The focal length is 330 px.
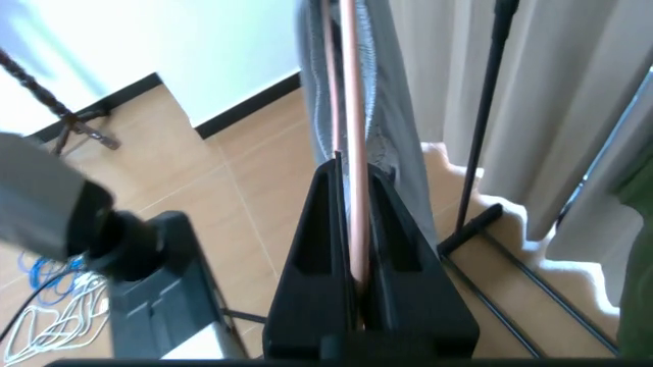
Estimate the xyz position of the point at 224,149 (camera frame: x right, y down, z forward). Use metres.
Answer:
(-0.577, -0.216, 1.920)

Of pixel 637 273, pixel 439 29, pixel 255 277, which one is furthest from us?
pixel 255 277

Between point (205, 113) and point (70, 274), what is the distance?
1081mm

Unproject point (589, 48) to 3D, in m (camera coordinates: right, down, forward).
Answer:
(0.492, -0.258, 0.608)

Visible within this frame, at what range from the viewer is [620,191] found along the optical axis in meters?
0.699

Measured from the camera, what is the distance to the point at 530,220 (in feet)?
3.519

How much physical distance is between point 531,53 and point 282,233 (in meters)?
1.110

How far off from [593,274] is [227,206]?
1482mm

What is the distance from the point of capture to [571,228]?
3.149ft

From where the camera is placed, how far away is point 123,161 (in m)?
2.084

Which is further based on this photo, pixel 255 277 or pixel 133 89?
pixel 133 89

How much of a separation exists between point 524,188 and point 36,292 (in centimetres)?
204.2

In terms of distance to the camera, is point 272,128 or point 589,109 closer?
point 589,109

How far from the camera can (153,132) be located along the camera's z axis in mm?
2206

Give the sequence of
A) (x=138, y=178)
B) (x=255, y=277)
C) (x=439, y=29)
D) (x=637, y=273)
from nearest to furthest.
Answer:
(x=637, y=273) < (x=439, y=29) < (x=255, y=277) < (x=138, y=178)

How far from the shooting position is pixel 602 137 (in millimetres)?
681

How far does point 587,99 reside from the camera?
2.204 feet

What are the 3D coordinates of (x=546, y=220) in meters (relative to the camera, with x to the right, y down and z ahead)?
(0.671, 0.103, 0.997)

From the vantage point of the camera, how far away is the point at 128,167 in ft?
6.675

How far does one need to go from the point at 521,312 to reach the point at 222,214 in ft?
4.276

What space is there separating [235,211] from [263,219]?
0.181 meters

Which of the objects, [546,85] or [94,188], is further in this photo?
[546,85]

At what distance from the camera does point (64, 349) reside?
132.6 cm
